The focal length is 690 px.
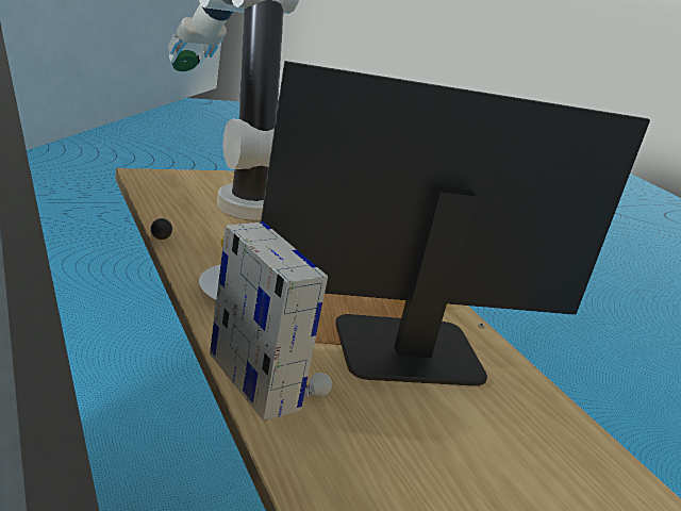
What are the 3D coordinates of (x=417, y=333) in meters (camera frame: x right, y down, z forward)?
(0.117, 0.118, 1.050)

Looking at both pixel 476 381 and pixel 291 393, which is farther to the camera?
pixel 476 381

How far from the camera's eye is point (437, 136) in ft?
3.086

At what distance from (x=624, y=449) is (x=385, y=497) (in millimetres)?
384

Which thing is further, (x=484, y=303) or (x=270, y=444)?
(x=484, y=303)

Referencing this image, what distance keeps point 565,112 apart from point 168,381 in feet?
5.689

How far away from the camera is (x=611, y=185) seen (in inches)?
40.05

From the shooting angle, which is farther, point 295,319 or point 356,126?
point 356,126

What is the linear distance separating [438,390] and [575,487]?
228 millimetres

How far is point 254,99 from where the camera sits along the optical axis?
4.526 ft

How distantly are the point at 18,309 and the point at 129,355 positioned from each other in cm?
221.0

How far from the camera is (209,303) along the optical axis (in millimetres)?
1120

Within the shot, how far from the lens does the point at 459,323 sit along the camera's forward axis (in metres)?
1.217

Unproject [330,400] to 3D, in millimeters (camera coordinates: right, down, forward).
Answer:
(-14, 199, 951)

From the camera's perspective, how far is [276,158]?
0.919m

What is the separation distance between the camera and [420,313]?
1.035 m

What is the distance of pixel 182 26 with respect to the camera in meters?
1.679
